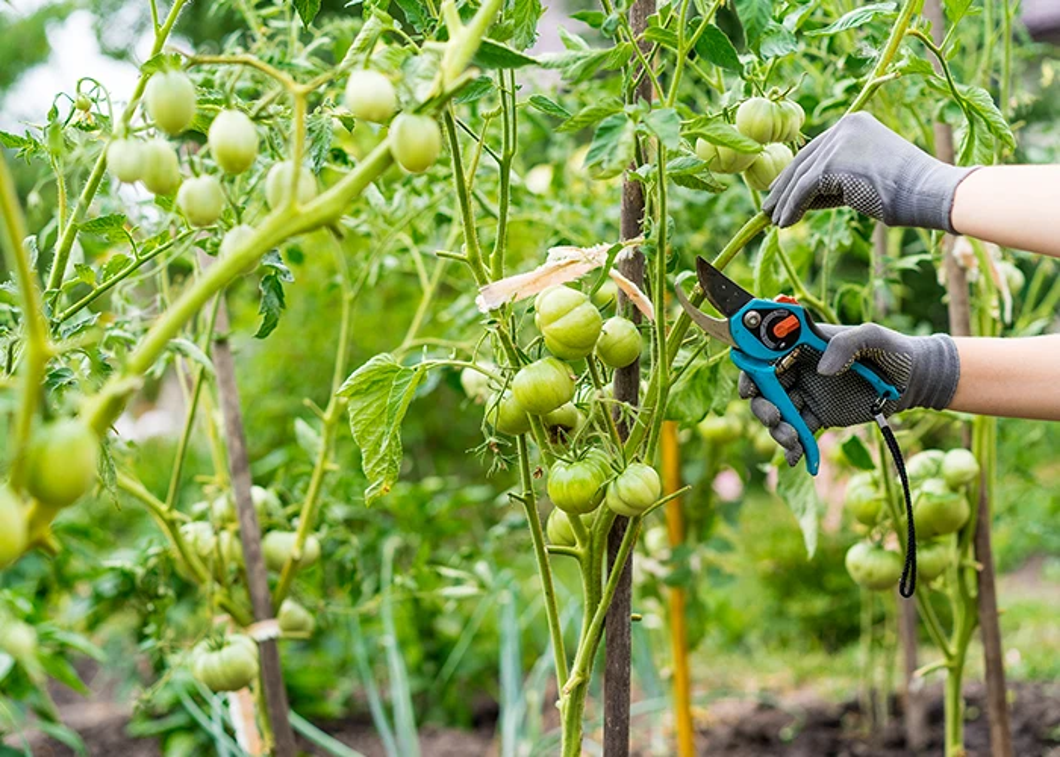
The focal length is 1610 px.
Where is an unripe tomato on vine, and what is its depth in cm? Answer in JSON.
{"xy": [170, 102], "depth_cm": 101.6}
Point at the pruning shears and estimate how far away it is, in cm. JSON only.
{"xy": [770, 344], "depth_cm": 132.5}
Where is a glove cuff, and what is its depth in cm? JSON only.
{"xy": [933, 373], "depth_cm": 143.2}
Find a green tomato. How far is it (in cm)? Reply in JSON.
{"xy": [62, 462], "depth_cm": 85.8}
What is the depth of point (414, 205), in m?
1.878
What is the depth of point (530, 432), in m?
1.297
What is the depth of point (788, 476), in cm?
162.6
